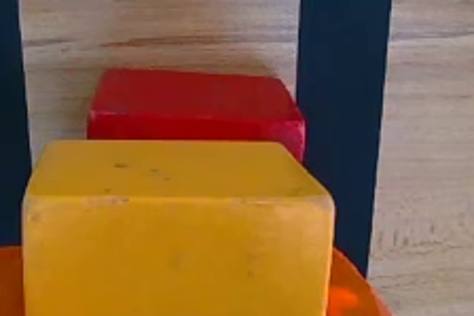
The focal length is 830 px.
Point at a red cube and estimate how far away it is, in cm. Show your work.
Position in the image: (195, 104)
Opposite edges: (94, 98), (303, 119)
Span in the image = √((303 - 94)² + (119 - 98)²) = 210 px
Actual span ≈ 4.0 cm
Distance from the camera = focal length × actual span / span in the image = 830 × 4.0 / 210 = 15.8 cm
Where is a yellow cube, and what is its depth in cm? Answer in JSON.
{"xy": [176, 287], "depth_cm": 11.2}
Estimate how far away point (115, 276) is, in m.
0.11
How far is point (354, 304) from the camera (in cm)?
12.1
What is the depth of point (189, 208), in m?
0.11
